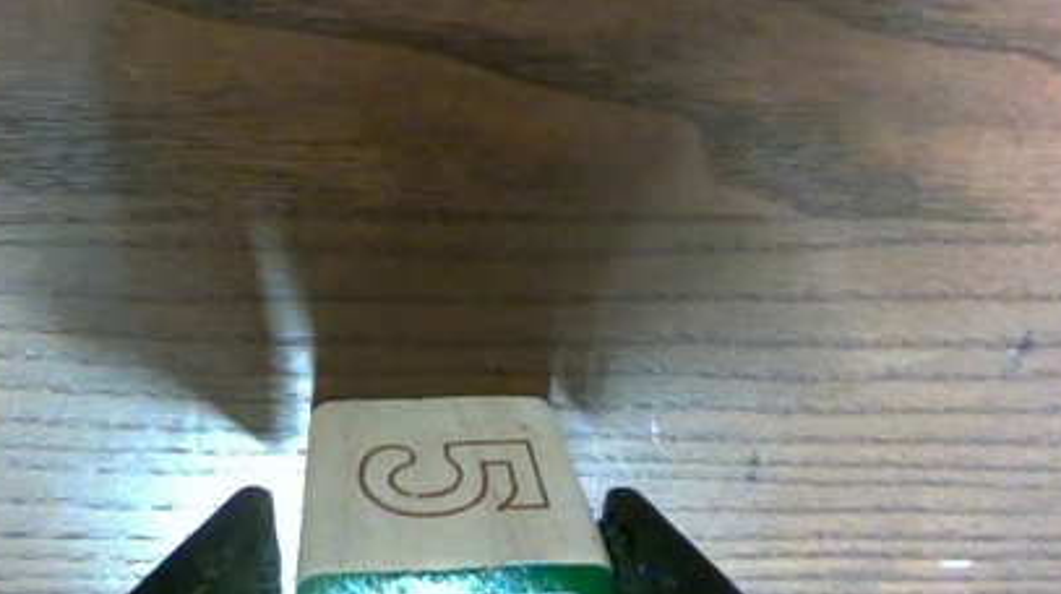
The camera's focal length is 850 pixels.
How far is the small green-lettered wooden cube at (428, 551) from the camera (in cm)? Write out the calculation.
True size ≈ 2.9 cm
Edges: (301, 551), (603, 551)
Size in pixels = 603 - 301 = 302 px
Distance from the camera = focal length × true size / size in pixels = 850 × 2.9 / 302 = 8.2 cm
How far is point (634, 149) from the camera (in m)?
0.097
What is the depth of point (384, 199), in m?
0.097
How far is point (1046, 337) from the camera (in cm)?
11.0
